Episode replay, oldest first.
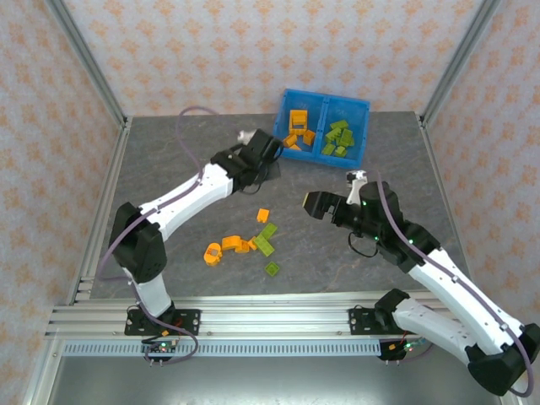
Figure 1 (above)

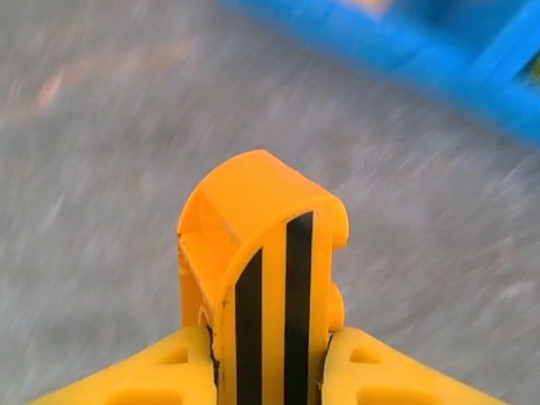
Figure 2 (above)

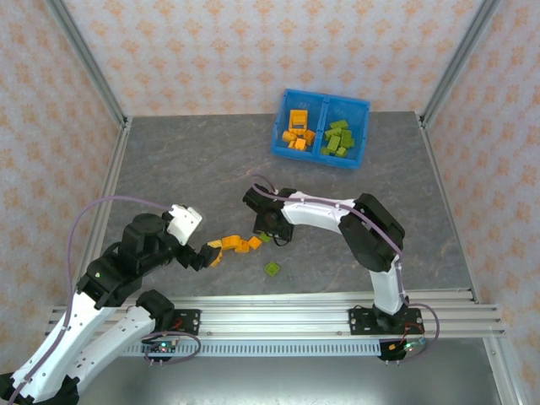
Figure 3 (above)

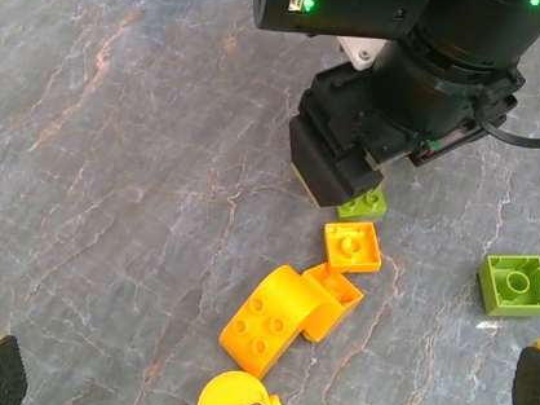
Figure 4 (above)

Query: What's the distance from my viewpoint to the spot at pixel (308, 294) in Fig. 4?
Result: The spot at pixel (308, 294) in Fig. 4 appears at a camera distance of 29.0cm.
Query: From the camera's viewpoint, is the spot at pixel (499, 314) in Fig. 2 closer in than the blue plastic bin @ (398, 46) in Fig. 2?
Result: No
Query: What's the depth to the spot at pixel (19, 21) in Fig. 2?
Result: The camera sees the spot at pixel (19, 21) in Fig. 2 at a depth of 26.4cm.
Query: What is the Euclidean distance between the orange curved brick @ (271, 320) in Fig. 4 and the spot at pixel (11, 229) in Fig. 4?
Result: The Euclidean distance from the orange curved brick @ (271, 320) in Fig. 4 to the spot at pixel (11, 229) in Fig. 4 measures 20.6cm.
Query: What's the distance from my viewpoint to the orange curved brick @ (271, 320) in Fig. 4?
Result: Along the camera's viewing axis, the orange curved brick @ (271, 320) in Fig. 4 is 28.4cm out.
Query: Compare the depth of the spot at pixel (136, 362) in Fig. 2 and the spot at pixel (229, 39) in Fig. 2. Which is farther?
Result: Of the spot at pixel (136, 362) in Fig. 2 and the spot at pixel (229, 39) in Fig. 2, the one sitting further away is the spot at pixel (229, 39) in Fig. 2.
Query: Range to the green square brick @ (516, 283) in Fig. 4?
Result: The photo places the green square brick @ (516, 283) in Fig. 4 at a depth of 31.4cm.
